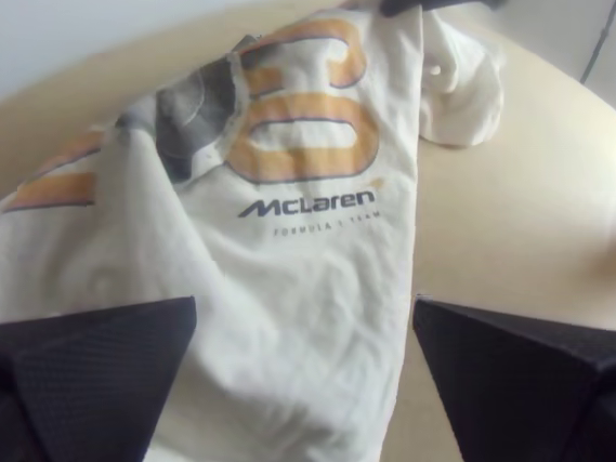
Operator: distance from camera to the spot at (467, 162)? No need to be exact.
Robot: Looks like 32 cm.
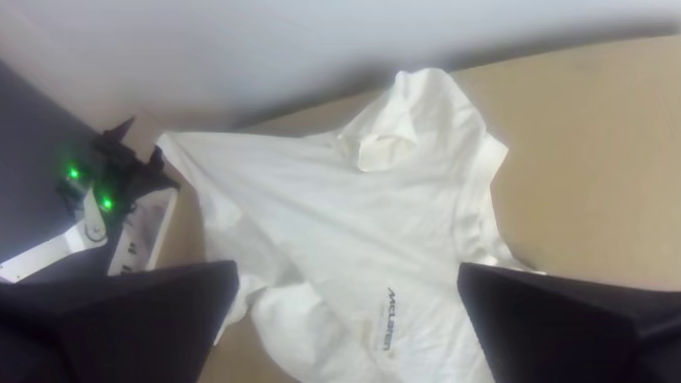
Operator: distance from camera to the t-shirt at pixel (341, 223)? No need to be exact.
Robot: Looks like 47 cm.
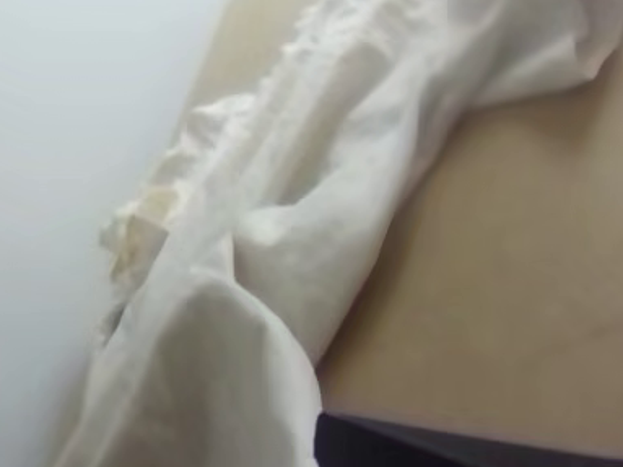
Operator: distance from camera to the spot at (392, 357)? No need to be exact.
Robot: Looks like 26 cm.
